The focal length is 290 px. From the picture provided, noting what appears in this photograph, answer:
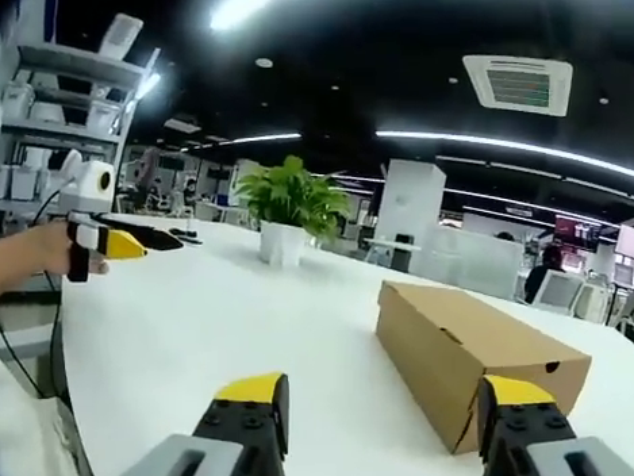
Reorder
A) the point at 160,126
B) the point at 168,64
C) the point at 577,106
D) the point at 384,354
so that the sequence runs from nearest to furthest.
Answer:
the point at 384,354, the point at 577,106, the point at 168,64, the point at 160,126

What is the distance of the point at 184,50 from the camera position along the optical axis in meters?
2.682

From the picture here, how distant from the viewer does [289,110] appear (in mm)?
4161

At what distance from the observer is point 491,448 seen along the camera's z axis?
2.29 inches

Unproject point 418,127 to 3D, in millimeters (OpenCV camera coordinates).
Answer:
(1415, -1635, 3737)

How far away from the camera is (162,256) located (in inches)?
27.19

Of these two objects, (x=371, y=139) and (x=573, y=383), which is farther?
(x=371, y=139)

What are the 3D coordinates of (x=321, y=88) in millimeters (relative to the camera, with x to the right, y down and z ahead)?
(-25, -1937, 3342)

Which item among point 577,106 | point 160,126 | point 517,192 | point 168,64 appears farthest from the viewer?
point 160,126

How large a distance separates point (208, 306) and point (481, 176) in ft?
17.228

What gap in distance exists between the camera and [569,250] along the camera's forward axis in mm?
2316

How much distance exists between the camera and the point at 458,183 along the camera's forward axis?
15.505 ft

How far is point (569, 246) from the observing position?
2.299 m

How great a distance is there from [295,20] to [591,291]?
5.653 metres

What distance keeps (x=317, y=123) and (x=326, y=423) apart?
4774 millimetres

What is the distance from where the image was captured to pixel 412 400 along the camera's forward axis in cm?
26.1

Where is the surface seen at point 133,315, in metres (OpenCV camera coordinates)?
(-0.273, 0.104, 0.337)

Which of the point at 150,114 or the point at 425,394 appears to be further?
the point at 150,114

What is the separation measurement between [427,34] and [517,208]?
3.774 m

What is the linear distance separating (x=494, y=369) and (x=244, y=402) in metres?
0.173

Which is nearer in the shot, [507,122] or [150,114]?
[507,122]

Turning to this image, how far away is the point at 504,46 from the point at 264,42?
2369mm

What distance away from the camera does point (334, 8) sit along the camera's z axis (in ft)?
6.062
